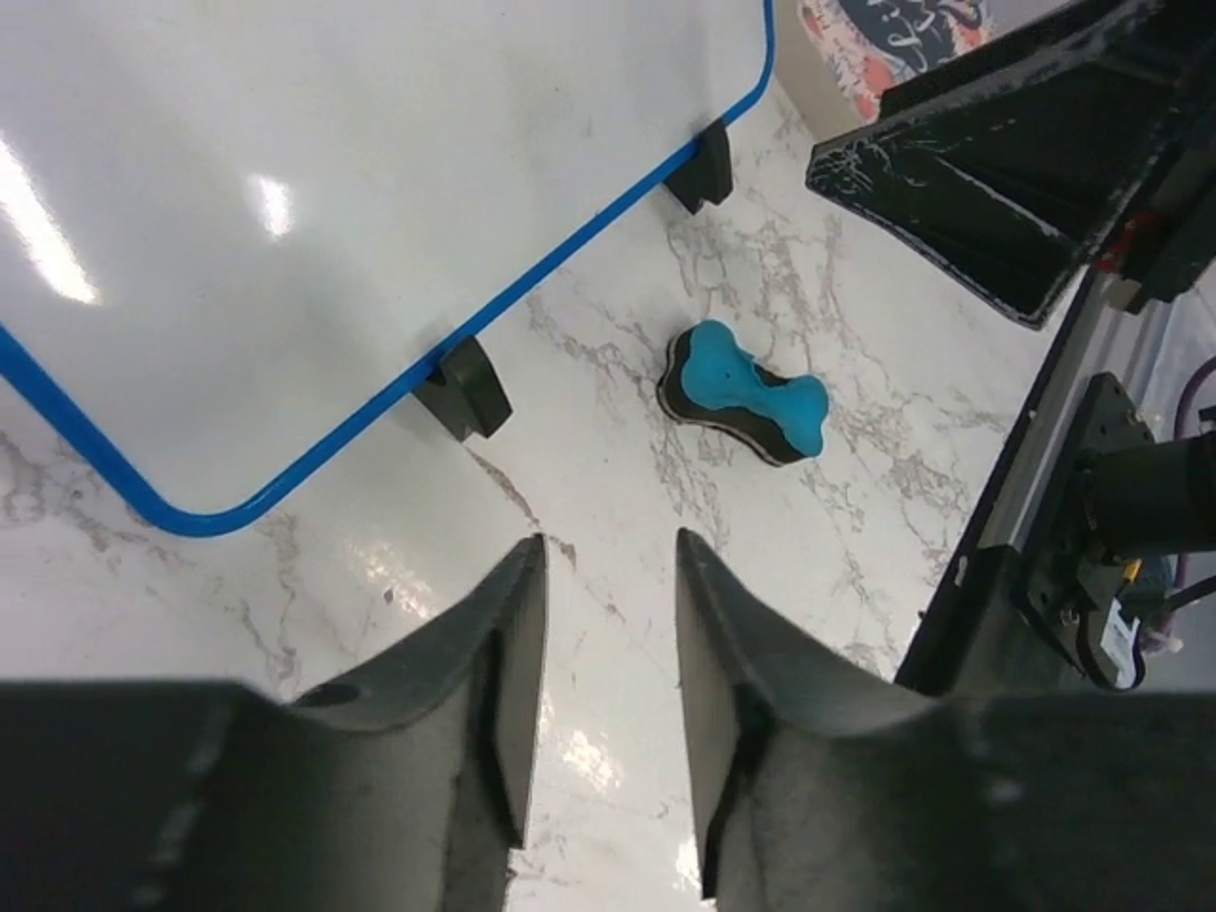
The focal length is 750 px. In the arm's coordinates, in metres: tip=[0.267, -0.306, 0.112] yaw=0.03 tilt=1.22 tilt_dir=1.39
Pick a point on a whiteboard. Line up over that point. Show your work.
Whiteboard: pixel (268, 200)
Going straight down, the gripper lands at: (449, 597)
Error right in the picture ≈ -0.068 m
Error up in the picture ≈ 0.091 m
Picture right, in the arm's axes = (cos(yaw), sin(yaw)) = (cos(0.03), sin(0.03)) = (1.000, 0.030)
Picture up, in the arm's axes = (-sin(yaw), cos(yaw)) = (-0.030, 1.000)
Move = error right × picture right + error up × picture up = -0.068 × (1.000, 0.030) + 0.091 × (-0.030, 1.000) = (-0.071, 0.089) m
Target = tip + move = (0.267, -0.306) + (-0.071, 0.089) = (0.196, -0.217) m
Distance to move = √((-0.071)² + 0.089²) = 0.114 m
Lined up before moving (within 0.02 m)? 0.114 ≥ 0.02, so no
